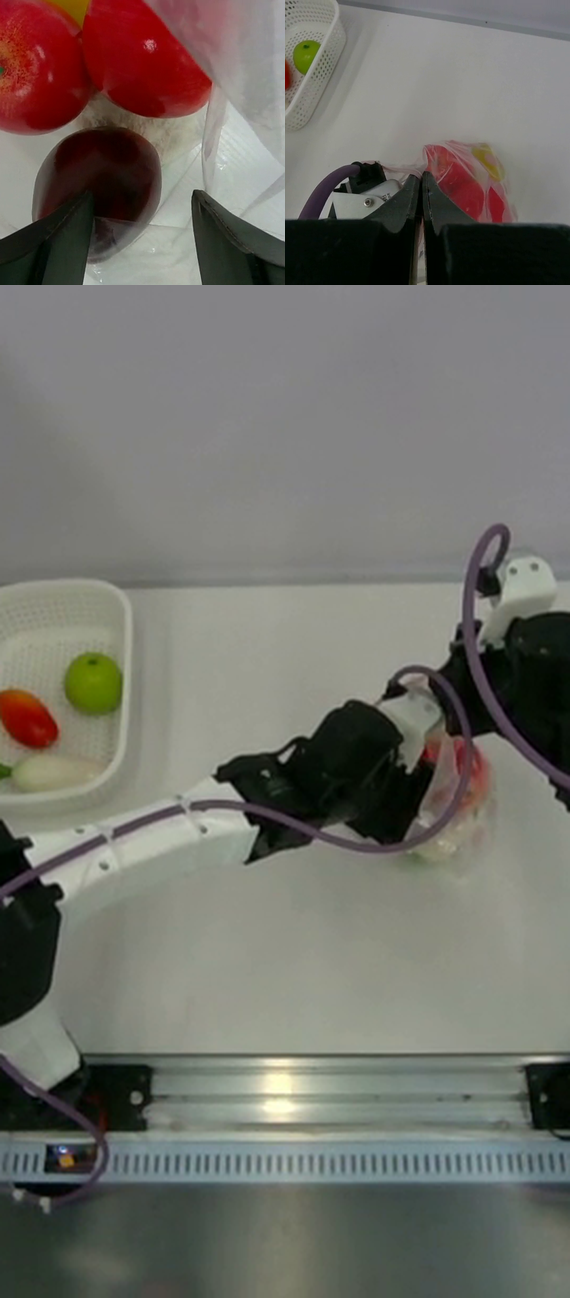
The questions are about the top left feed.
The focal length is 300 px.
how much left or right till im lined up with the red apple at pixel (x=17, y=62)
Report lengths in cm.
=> 5.4 centimeters left
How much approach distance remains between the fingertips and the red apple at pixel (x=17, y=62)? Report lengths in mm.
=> 34 millimeters
